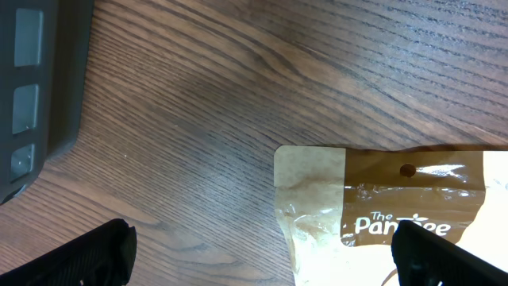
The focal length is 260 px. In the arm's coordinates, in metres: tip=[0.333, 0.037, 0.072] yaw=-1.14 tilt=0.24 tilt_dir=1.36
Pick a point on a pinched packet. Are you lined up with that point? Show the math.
Pinched packet: at (350, 191)
Going straight down, the gripper lands at: (276, 158)
Offset right in the picture ≈ 0.046 m
Offset up in the picture ≈ -0.011 m
Picture right, in the arm's axes = (cos(yaw), sin(yaw)) = (cos(-1.14), sin(-1.14)) = (0.418, -0.909)
Picture up, in the arm's axes = (-sin(yaw), cos(yaw)) = (0.909, 0.418)
Move = offset right * picture right + offset up * picture up = 0.046 * (0.418, -0.909) + (-0.011) * (0.909, 0.418) = (0.009, -0.046) m
New position = tip + move = (0.333, 0.037) + (0.009, -0.046) = (0.342, -0.009) m
Length of the move = sqrt(0.009^2 + (-0.046)^2) = 0.047 m
Lined up (within 0.02 m)? 0.047 >= 0.02, so no
